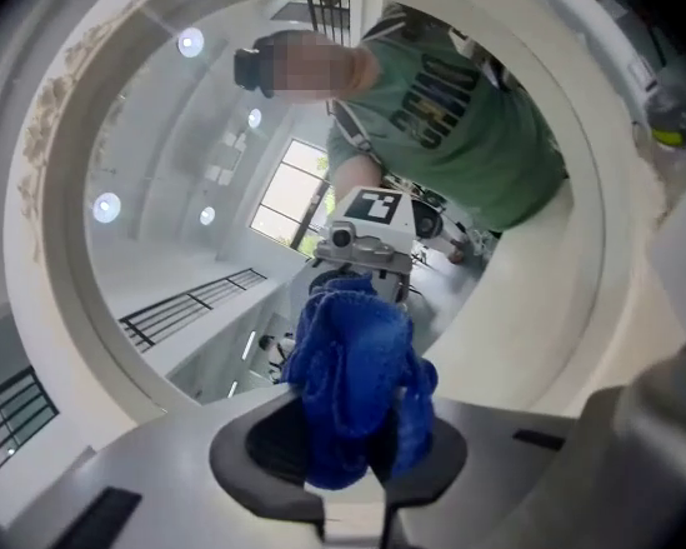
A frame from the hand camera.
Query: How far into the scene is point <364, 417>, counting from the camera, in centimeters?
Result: ~7.4 centimeters
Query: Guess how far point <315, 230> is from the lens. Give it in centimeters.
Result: ~460.7 centimeters
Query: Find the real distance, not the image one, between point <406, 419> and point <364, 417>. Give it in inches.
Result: ~0.8 inches
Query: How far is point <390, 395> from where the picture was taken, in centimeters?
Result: ~7.3 centimeters
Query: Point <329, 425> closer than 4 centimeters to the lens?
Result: no
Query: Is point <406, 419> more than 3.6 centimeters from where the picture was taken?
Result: yes
